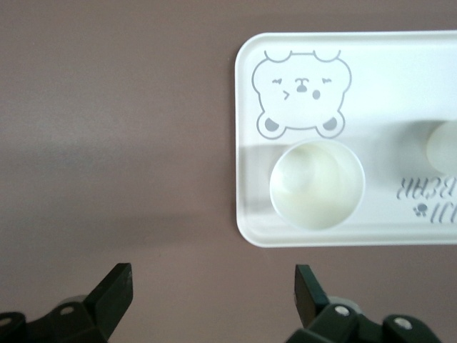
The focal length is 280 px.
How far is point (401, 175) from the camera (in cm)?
30.4
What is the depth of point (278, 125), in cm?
29.4
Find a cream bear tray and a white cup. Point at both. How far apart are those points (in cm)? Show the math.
Cream bear tray: at (376, 91), depth ≈ 29.0 cm
White cup: at (318, 176), depth ≈ 30.3 cm
Gap across the image ≈ 10.8 cm
Depth gap = 30.3 − 29.0 = 1.3 cm
Distance = √(gap across the image² + depth gap²) = √(10.8² + 1.3²) = 10.9 cm
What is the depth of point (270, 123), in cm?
29.4
